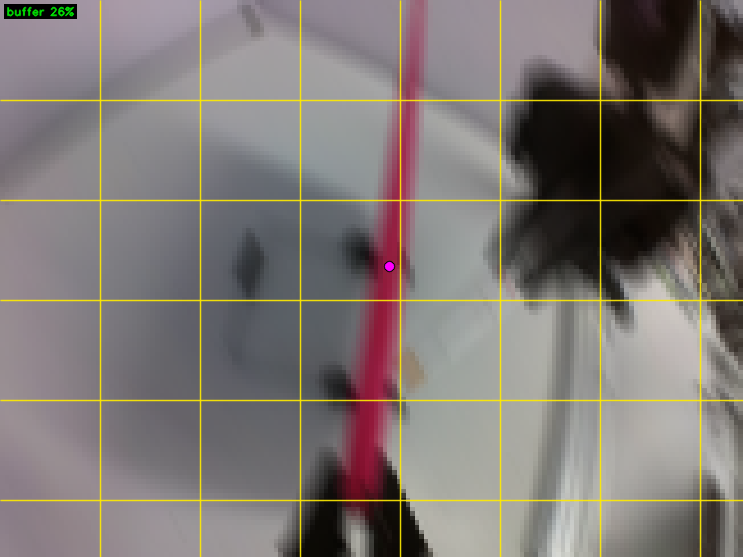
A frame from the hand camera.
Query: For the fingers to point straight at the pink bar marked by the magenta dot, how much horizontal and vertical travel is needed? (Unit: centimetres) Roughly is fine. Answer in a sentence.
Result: The horizontal and vertical correction to target the pink bar marked by the magenta dot is 1 cm to the right and 5 cm up.
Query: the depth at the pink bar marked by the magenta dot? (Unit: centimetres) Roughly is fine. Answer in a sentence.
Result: From where the picture was taken, the pink bar marked by the magenta dot is about 9 cm away.
